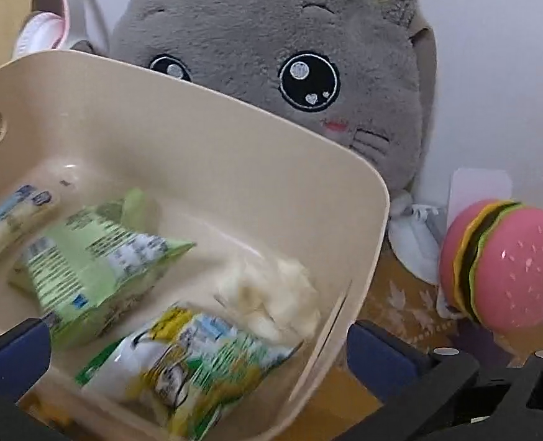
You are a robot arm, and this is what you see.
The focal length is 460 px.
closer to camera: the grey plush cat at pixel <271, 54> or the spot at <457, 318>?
grey plush cat at pixel <271, 54>
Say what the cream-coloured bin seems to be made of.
Smooth plastic
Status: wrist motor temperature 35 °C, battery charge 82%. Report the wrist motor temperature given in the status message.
The wrist motor temperature is 35 °C.
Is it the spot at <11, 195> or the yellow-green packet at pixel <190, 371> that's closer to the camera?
yellow-green packet at pixel <190, 371>
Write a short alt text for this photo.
A cream-coloured bin holding a few snack packets sits in front of a big-eyed grey plush toy.
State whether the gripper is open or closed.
It looks open
